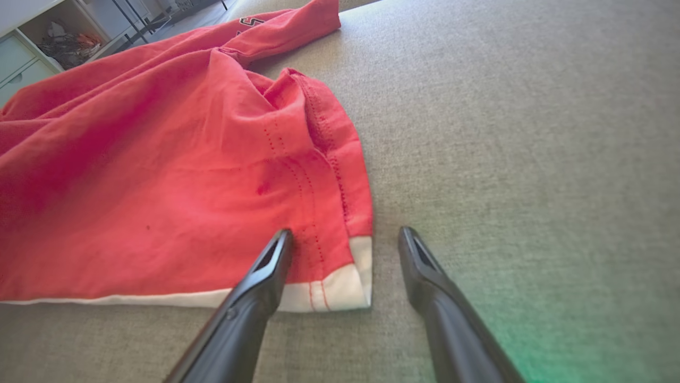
distance pixel 356,355 to pixel 543,58 (millimeters) ... 159
distance pixel 159,330 to pixel 381,315 (millimeters) ... 90
distance pixel 374,114 to pixel 103,266 (millimeters) ... 150
pixel 275,279 depth (from camera) (millimeters) ... 82
pixel 159,330 vs pixel 543,58 nearer ... pixel 159,330
sensor-to-pixel 103,266 distance (millimeters) ... 120
pixel 381,315 depth (millimeters) ... 85
